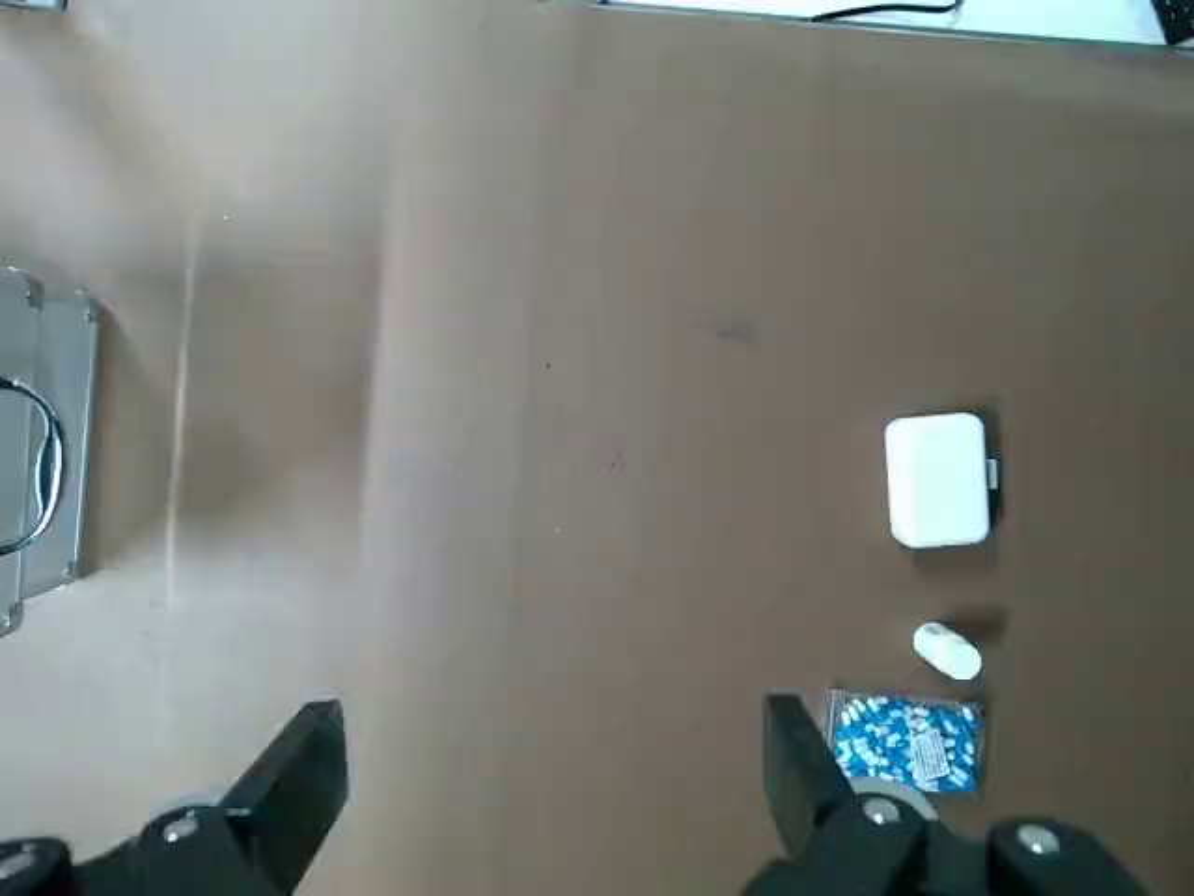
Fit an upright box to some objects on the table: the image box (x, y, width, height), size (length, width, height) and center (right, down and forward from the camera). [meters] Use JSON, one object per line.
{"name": "white plastic box", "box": [884, 413, 112, 136], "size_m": [0.109, 0.082, 0.035], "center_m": [0.284, 0.026, 0.601]}
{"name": "small white bottle", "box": [912, 622, 71, 59], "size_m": [0.035, 0.033, 0.055], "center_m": [0.289, 0.168, 0.598]}

